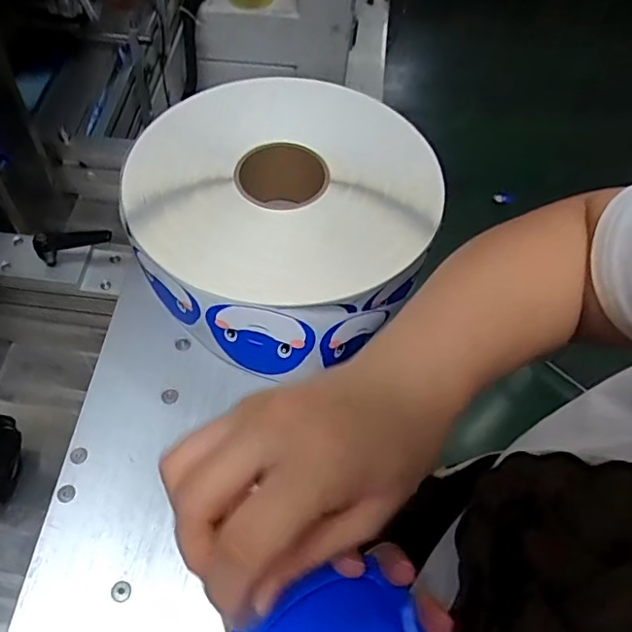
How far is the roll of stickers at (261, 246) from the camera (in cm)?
49.3
